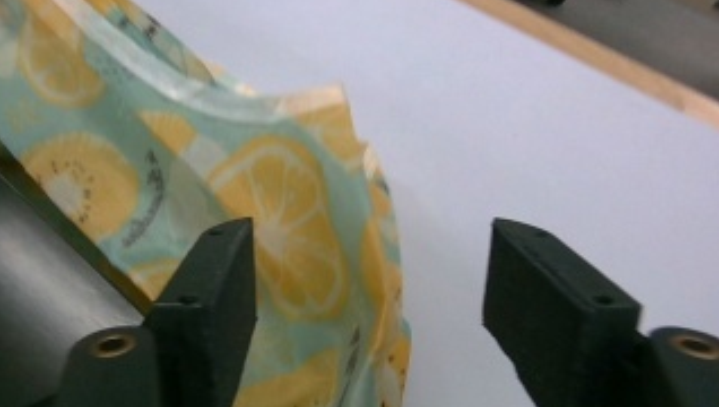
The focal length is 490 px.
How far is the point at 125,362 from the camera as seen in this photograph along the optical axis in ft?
0.20

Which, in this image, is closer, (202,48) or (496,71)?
(202,48)

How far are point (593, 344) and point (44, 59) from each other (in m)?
0.18

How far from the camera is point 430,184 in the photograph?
25.7 centimetres

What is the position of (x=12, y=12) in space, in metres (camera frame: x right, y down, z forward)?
(-0.123, -0.068, 0.169)

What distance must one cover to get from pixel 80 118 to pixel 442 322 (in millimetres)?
159

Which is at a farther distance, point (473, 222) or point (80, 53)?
point (473, 222)

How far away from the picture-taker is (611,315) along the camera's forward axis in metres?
0.07

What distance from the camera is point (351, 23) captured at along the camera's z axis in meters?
0.33

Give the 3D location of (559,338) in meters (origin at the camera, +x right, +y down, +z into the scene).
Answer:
(0.030, 0.021, 0.076)

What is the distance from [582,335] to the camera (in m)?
0.07

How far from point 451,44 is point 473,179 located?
0.12m

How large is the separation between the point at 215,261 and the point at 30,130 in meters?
0.12

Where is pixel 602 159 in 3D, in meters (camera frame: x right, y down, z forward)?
(0.144, -0.026, 0.300)

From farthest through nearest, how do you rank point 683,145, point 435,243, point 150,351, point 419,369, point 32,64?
point 683,145
point 435,243
point 419,369
point 32,64
point 150,351

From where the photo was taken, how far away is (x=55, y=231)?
0.14 m

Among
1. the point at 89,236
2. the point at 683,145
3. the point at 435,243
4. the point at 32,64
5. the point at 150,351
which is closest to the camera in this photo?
the point at 150,351

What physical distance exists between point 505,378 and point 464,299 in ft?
0.12

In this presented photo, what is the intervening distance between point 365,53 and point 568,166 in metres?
0.14

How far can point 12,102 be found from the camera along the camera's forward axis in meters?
0.16

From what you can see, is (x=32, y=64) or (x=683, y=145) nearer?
(x=32, y=64)

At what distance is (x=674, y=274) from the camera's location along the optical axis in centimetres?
25.5

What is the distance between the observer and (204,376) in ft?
0.23
